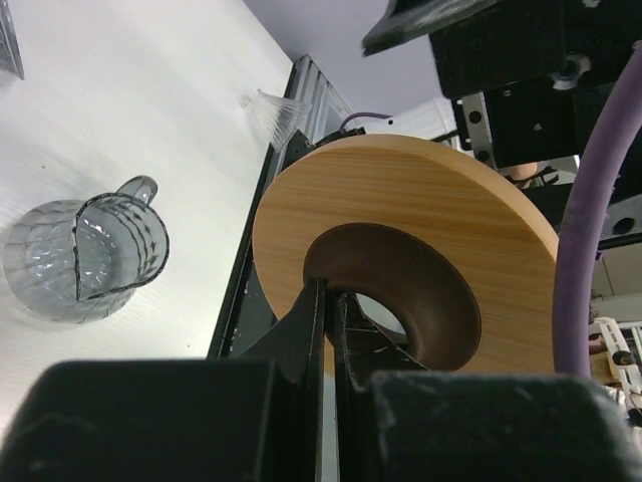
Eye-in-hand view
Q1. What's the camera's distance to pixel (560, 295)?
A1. 0.084 meters

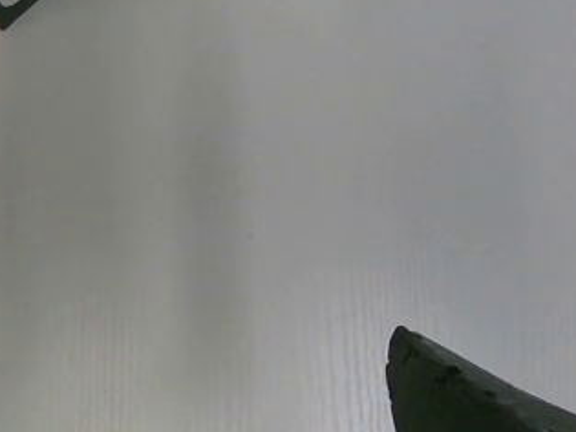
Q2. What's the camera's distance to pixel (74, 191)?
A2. 0.332 meters

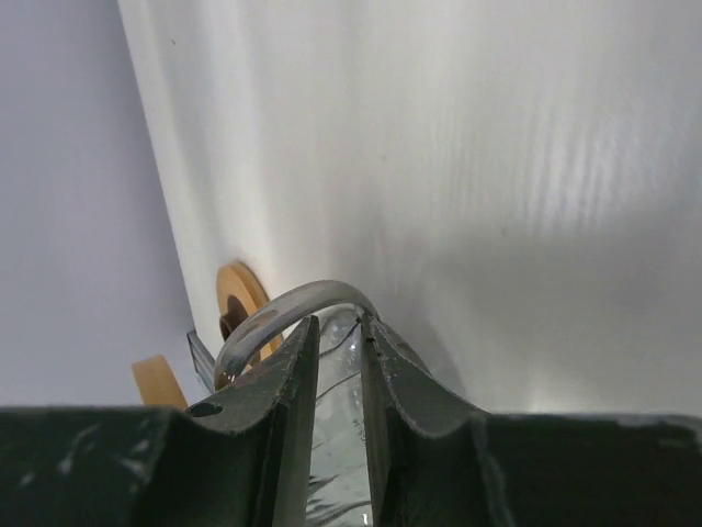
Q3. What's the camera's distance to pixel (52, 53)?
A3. 0.501 meters

